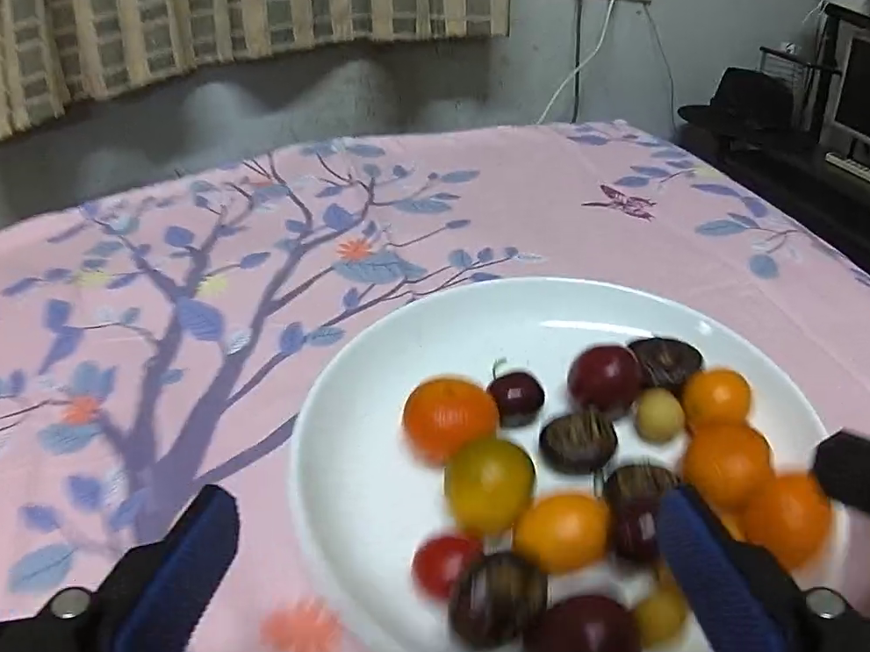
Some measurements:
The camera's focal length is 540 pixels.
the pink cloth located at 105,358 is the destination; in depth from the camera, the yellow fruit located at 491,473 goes farther
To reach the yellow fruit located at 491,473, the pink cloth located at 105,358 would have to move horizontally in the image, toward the right.
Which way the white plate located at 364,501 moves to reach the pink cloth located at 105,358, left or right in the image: left.
